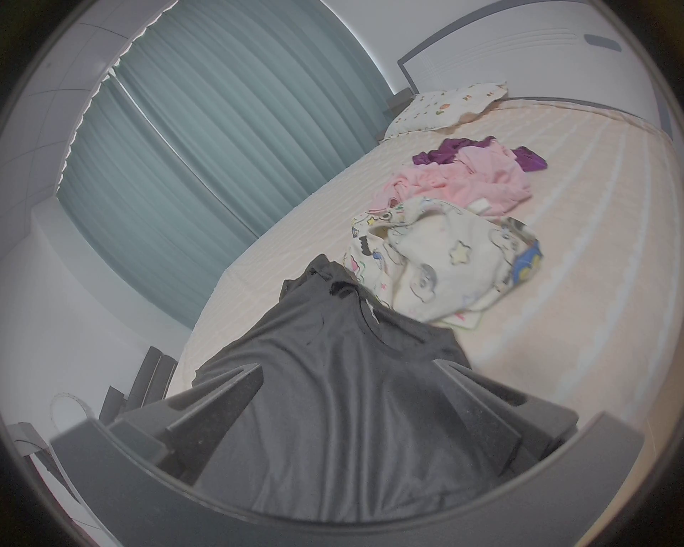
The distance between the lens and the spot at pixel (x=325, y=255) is 426 millimetres.
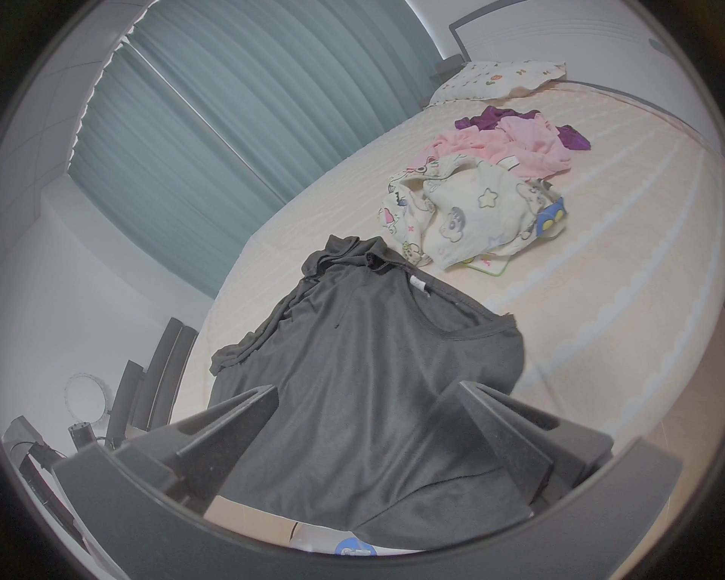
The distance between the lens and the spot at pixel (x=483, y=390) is 77 millimetres.
